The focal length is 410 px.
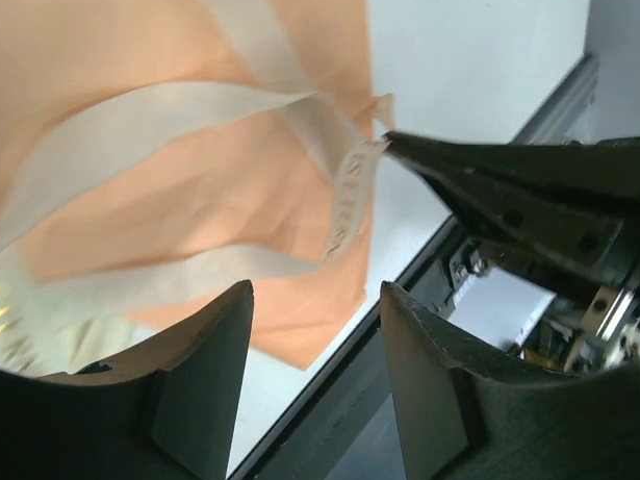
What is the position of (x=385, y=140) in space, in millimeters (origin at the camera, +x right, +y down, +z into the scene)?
(35, -54, 221)

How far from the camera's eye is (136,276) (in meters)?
0.195

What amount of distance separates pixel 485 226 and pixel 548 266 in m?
0.034

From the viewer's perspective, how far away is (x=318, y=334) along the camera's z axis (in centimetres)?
35.0

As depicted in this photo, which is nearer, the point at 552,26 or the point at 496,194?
the point at 496,194

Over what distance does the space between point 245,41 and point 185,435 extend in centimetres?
16.7

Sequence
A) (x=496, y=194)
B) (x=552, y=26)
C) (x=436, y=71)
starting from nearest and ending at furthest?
(x=496, y=194) < (x=436, y=71) < (x=552, y=26)

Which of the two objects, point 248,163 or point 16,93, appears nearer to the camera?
point 16,93

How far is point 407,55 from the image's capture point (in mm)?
314

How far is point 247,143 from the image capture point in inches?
8.32

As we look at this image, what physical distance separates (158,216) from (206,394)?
4.65 inches

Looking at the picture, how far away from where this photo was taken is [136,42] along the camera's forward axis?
149 millimetres

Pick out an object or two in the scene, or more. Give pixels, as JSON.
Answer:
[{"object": "ribbon", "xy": [351, 179]}]

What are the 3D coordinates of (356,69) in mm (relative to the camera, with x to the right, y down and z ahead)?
(22, -102, 245)

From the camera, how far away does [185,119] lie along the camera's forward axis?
7.04 inches

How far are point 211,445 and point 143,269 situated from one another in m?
0.123

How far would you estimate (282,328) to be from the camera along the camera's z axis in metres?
0.312

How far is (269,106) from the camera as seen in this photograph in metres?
0.210
